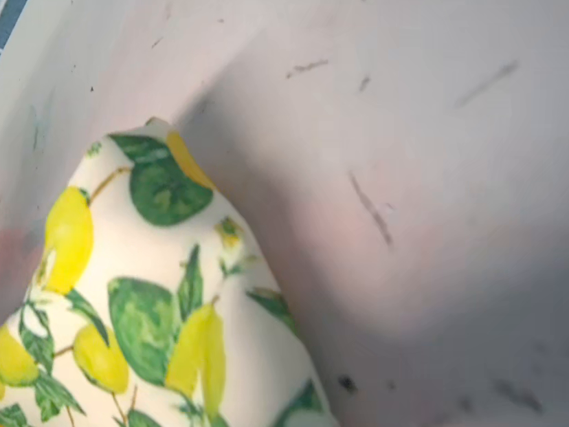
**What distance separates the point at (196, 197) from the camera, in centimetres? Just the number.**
9.4

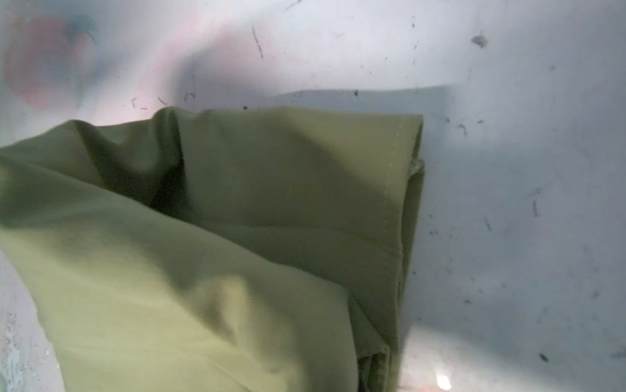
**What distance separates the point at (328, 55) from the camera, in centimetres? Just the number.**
11.7

